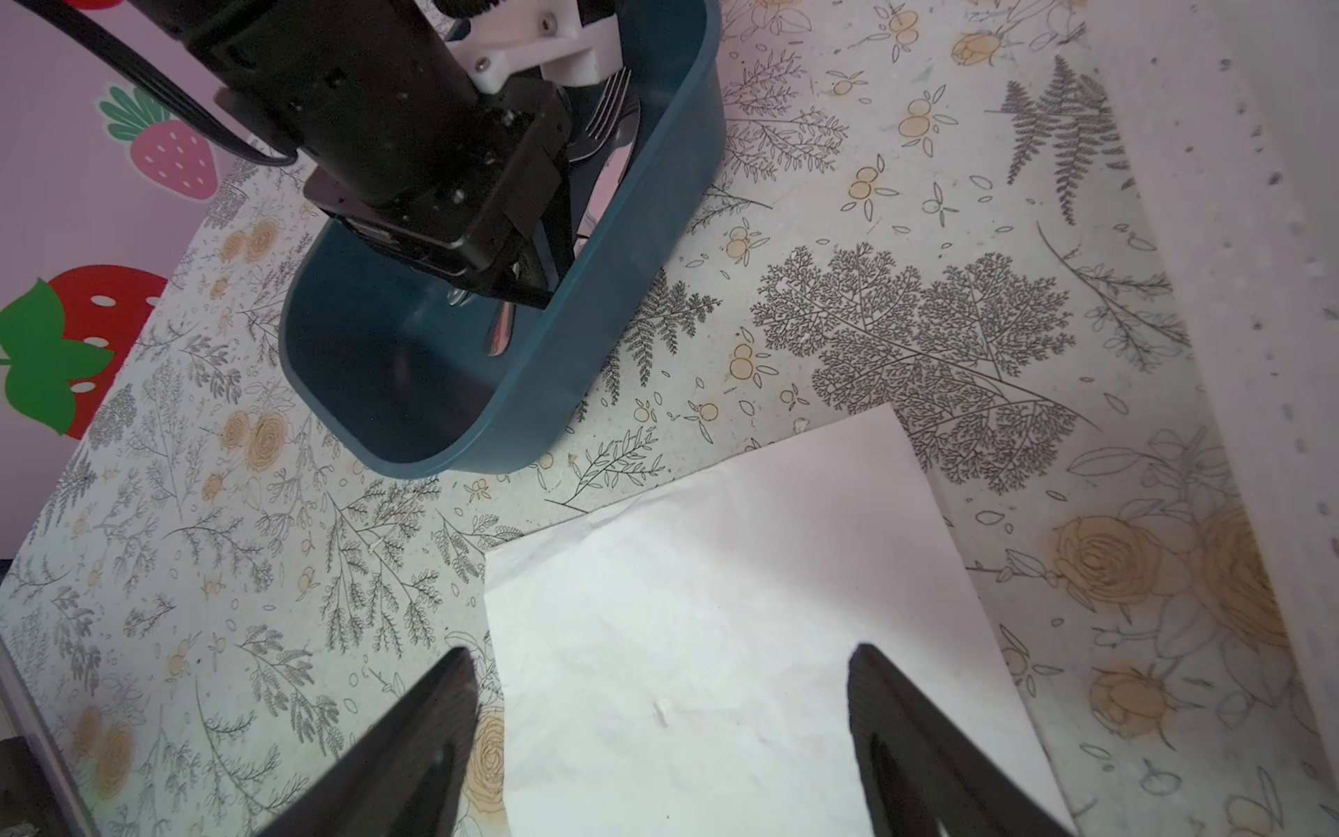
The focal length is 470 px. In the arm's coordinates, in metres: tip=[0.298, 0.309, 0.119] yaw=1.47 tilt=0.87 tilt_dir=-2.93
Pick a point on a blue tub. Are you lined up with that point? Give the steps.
Blue tub: at (429, 408)
Going straight down, the gripper lands at: (749, 633)
Gap right in the image ≈ -0.175 m
Gap up in the image ≈ 0.109 m
Image right, in the arm's axes = (cos(yaw), sin(yaw)) = (cos(1.47), sin(1.47)) = (0.101, 0.995)
Image up, in the arm's axes = (-sin(yaw), cos(yaw)) = (-0.995, 0.101)
Move = gap right × image right + gap up × image up = -0.175 × (0.101, 0.995) + 0.109 × (-0.995, 0.101) = (-0.126, -0.163) m
New position = tip + move = (0.298, 0.309) + (-0.126, -0.163) = (0.172, 0.146) m
Distance to move = √((-0.126)² + (-0.163)²) = 0.206 m
Lined up (within 0.02 m)? 0.206 ≥ 0.02, so no
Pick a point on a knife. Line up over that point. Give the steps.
Knife: at (630, 120)
Going straight down, the gripper lands at: (749, 633)
Gap right in the image ≈ -0.048 m
Gap up in the image ≈ 0.257 m
Image right, in the arm's axes = (cos(yaw), sin(yaw)) = (cos(1.47), sin(1.47)) = (0.101, 0.995)
Image up, in the arm's axes = (-sin(yaw), cos(yaw)) = (-0.995, 0.101)
Move = gap right × image right + gap up × image up = -0.048 × (0.101, 0.995) + 0.257 × (-0.995, 0.101) = (-0.261, -0.022) m
New position = tip + move = (0.298, 0.309) + (-0.261, -0.022) = (0.037, 0.287) m
Distance to move = √((-0.261)² + (-0.022)²) = 0.262 m
Lined up before moving (within 0.02 m)? 0.262 ≥ 0.02, so no
